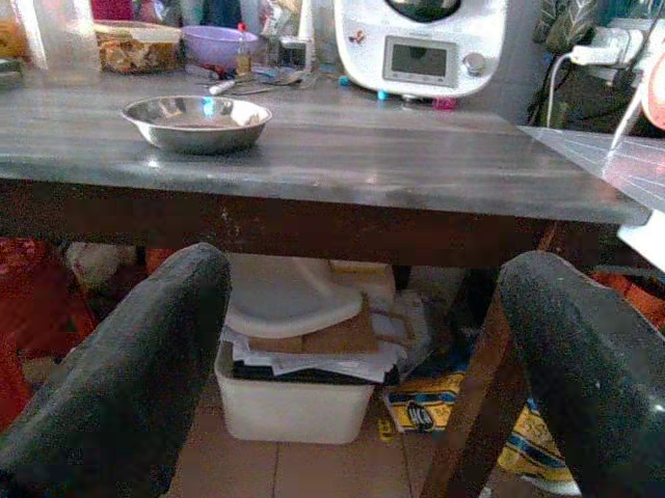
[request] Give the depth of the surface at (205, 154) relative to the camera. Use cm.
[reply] 37.9
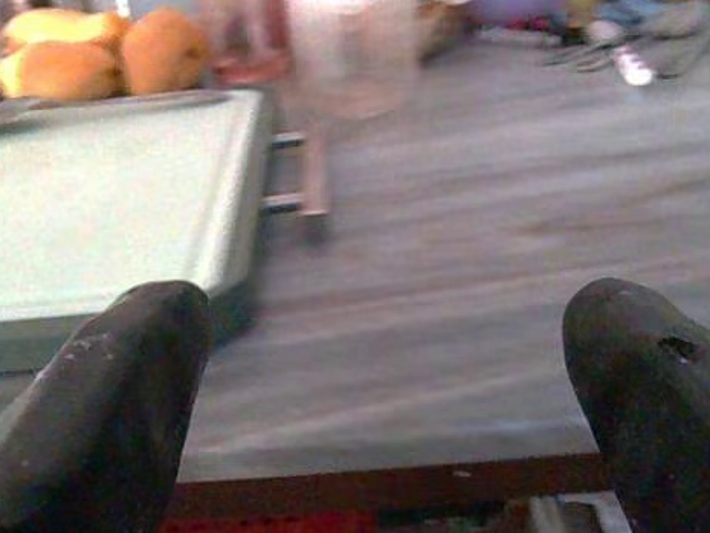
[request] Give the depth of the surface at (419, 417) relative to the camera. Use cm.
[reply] 19.6
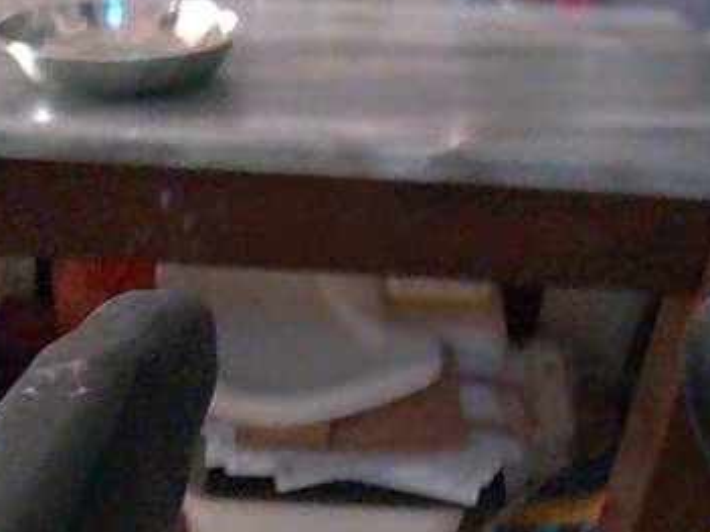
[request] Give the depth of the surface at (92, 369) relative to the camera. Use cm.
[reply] 7.4
